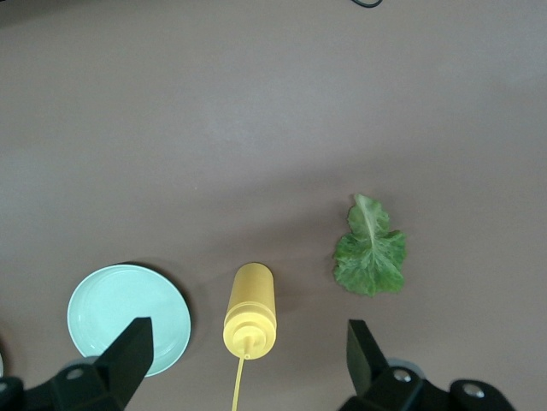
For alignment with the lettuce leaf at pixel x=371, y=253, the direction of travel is right.
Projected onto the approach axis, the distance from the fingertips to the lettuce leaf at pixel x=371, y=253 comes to 34.8 cm.
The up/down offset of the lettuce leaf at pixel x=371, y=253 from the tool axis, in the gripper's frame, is 5.3 cm down.
